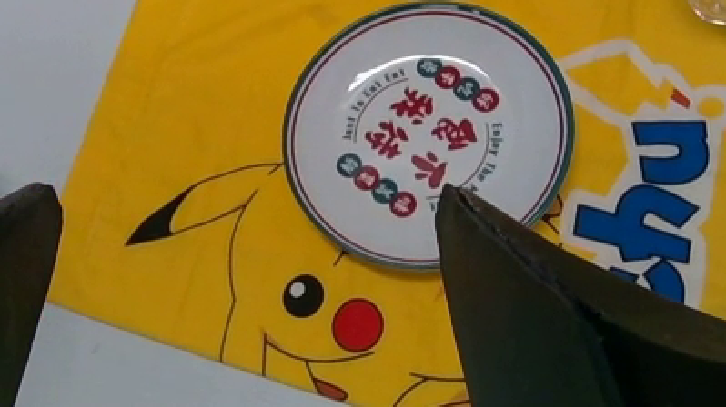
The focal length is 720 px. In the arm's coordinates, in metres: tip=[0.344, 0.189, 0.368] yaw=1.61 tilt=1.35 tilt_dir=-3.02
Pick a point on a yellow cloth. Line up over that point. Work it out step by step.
Yellow cloth: pixel (190, 238)
Where the gripper would land: (445, 381)
Offset right in the image ~ -0.181 m
Offset up in the image ~ 0.106 m
Image right, in the arm's axes = (cos(yaw), sin(yaw)) = (cos(1.61), sin(1.61)) = (-0.039, 0.999)
Image up, in the arm's axes = (-sin(yaw), cos(yaw)) = (-0.999, -0.039)
Move = offset right * image right + offset up * image up = -0.181 * (-0.039, 0.999) + 0.106 * (-0.999, -0.039) = (-0.099, -0.185) m
New position = tip + move = (0.344, 0.189) + (-0.099, -0.185) = (0.245, 0.004) m
Length of the move = sqrt((-0.099)**2 + (-0.185)**2) = 0.210 m
Lined up already (within 0.02 m)? 0.210 >= 0.02, so no
